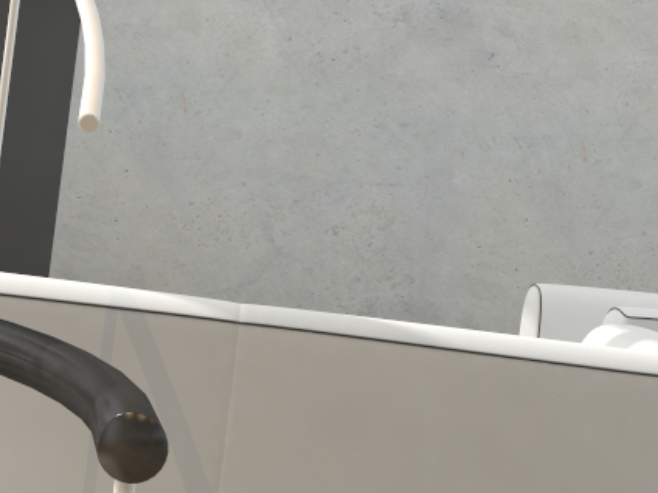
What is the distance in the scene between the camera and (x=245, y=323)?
3.27 m

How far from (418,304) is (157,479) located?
3927mm

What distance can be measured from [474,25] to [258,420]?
163 inches

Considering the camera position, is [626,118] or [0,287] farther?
[626,118]

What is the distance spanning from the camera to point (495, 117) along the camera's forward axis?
23.2 feet

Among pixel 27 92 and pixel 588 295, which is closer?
pixel 588 295

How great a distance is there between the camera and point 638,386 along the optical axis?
3.37 metres

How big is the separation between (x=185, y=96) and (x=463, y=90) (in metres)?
1.41

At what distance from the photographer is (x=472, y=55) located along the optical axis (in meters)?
7.04

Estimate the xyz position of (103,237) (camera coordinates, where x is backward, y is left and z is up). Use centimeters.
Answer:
(-692, 114, 4)

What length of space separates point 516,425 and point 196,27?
4.01 m

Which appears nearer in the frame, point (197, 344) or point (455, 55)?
point (197, 344)

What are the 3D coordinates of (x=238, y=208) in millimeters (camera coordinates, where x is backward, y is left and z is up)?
(-6974, 461, 193)

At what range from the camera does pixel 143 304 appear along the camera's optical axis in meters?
3.25

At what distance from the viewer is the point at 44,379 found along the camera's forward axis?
7.80 feet

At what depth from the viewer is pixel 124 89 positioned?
22.6 ft

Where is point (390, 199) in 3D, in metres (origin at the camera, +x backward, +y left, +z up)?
(-7.05, -0.31, 0.24)

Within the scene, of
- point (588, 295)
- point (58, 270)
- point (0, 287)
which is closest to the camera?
point (0, 287)

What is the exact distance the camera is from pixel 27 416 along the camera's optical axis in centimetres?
323

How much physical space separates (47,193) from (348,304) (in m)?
1.69

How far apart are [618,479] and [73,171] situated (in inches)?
162

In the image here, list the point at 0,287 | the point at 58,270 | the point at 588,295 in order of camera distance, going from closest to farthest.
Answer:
the point at 0,287 → the point at 588,295 → the point at 58,270

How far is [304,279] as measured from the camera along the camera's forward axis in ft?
23.1
